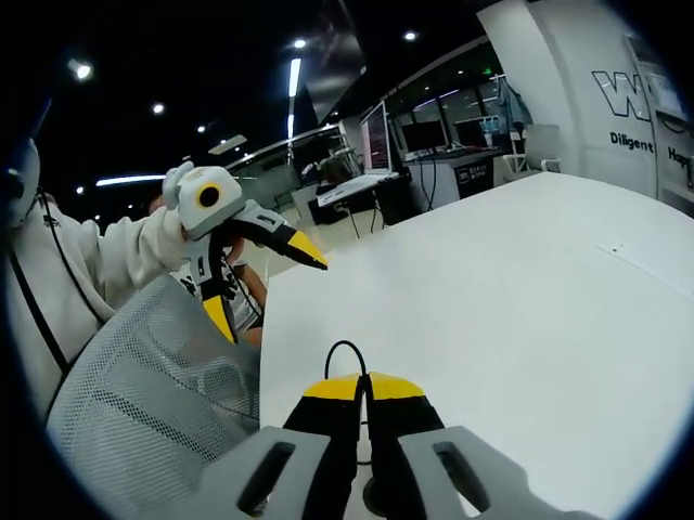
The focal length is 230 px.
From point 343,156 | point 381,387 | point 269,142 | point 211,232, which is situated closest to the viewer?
point 381,387

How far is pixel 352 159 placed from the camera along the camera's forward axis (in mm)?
4212

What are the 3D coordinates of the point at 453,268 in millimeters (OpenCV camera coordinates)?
(159, 3, 349)

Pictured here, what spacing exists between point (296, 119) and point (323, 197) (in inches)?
196.25

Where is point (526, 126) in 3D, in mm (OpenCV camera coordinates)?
(1770, -1458, 1543)

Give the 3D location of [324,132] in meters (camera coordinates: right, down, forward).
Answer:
(-0.733, -3.171, 4.750)

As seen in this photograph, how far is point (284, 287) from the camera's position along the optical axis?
48.5 cm

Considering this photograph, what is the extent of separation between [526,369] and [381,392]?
17.4cm

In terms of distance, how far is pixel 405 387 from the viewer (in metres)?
0.088

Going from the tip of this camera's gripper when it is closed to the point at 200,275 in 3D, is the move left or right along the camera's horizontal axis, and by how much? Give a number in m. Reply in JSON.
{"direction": "left", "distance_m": 0.163}

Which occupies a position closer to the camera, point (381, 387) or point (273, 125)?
point (381, 387)

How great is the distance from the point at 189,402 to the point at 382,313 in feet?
0.905

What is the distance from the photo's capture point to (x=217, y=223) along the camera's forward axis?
0.220 meters

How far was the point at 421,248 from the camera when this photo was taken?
44.3cm

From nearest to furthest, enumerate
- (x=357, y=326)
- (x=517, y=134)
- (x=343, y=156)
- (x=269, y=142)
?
1. (x=357, y=326)
2. (x=517, y=134)
3. (x=343, y=156)
4. (x=269, y=142)

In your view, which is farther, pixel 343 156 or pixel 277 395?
pixel 343 156

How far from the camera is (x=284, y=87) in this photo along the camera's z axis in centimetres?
303.8

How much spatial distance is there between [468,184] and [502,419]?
2327mm

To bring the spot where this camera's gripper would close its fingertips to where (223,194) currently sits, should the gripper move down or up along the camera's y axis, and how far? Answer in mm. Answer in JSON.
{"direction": "up", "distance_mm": 138}

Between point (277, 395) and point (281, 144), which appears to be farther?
point (281, 144)

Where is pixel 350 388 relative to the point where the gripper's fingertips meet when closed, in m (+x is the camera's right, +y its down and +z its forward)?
(-0.006, -0.010, -0.038)

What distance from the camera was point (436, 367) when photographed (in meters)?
0.206

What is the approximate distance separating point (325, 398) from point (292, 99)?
192.79 inches

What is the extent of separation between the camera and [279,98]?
336.3 cm

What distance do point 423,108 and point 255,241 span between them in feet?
16.425

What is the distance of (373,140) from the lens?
76.9cm

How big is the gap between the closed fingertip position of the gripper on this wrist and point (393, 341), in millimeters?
143
